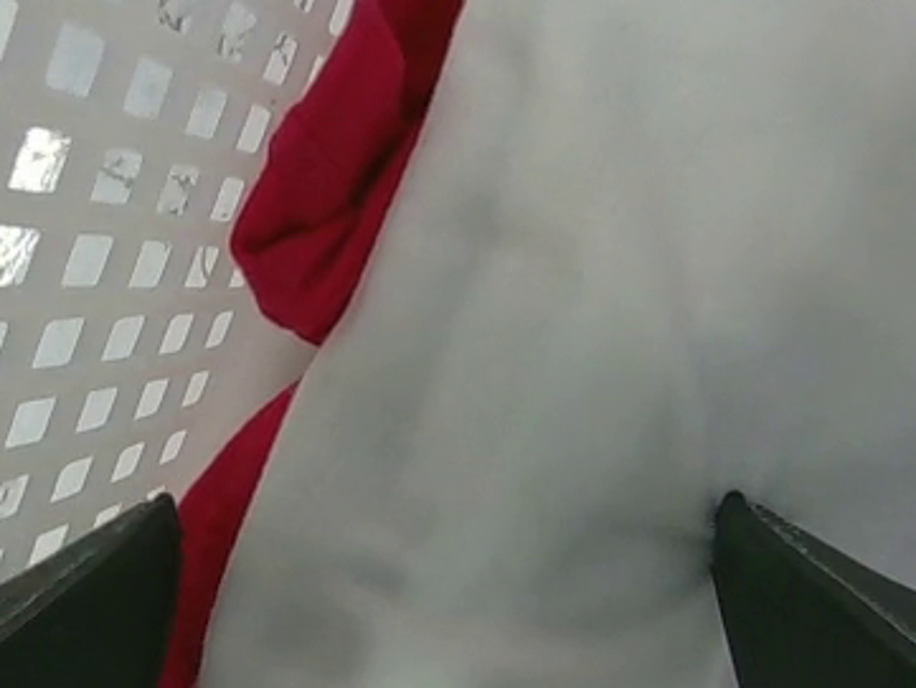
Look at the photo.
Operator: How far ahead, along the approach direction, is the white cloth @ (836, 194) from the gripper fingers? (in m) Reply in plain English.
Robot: The forward distance from the fingertips along the approach axis to the white cloth @ (836, 194) is 0.03 m.
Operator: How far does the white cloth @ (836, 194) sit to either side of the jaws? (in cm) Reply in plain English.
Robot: The horizontal offset in the image from the tool tip to the white cloth @ (836, 194) is 6 cm to the right.
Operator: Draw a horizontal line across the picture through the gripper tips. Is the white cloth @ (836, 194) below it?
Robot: No.
